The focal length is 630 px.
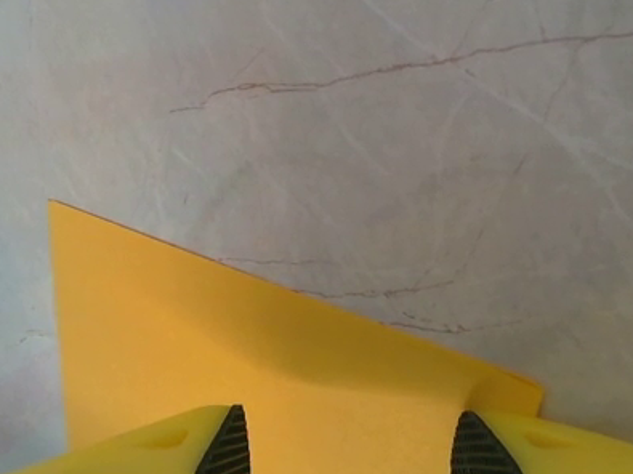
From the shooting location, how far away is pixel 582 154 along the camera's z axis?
7.1cm

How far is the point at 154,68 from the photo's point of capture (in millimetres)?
99

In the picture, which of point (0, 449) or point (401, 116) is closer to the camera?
point (401, 116)

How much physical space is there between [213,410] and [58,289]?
0.195 feet

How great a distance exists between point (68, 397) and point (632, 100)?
0.420ft

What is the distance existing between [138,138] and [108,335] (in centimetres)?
4.4

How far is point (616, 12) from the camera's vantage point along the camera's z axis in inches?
2.53

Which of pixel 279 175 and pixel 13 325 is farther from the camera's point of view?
pixel 13 325

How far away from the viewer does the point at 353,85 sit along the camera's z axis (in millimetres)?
83

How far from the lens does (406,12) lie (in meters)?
0.076

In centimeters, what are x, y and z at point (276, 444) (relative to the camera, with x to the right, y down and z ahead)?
(-0.7, 3.7, 11.4)

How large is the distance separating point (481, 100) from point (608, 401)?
0.042 meters

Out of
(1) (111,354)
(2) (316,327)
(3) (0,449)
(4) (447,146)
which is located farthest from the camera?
(3) (0,449)

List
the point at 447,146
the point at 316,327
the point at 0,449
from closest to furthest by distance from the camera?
the point at 447,146
the point at 316,327
the point at 0,449

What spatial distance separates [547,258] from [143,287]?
7.3cm

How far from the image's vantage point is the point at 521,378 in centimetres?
8.5

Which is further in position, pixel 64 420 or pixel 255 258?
pixel 64 420

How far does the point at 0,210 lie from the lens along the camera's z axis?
133mm

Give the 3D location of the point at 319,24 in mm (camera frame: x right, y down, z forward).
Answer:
(0, -28, 82)

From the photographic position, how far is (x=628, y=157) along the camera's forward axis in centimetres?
6.9

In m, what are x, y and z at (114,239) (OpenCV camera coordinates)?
(-0.037, 0.000, 0.117)

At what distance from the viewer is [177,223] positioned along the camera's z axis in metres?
0.108
